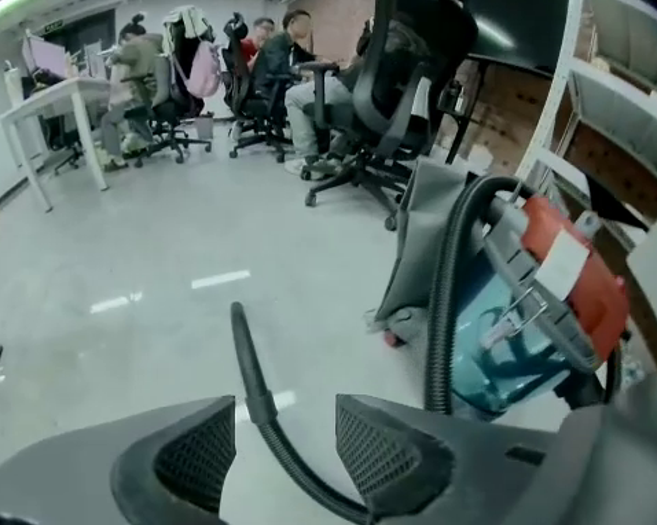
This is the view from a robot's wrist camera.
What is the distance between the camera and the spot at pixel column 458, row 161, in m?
About 1.529 m.

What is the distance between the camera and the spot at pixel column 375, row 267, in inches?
Maybe 29.7 in.

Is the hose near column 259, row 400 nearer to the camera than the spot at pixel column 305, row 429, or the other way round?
The hose near column 259, row 400 is closest.

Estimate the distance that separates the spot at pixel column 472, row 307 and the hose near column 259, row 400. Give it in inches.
They're about 15.4 in apart.

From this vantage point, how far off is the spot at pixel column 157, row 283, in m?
That's 0.487 m.

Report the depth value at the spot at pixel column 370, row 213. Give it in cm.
Roughly 109.1 cm from the viewpoint.

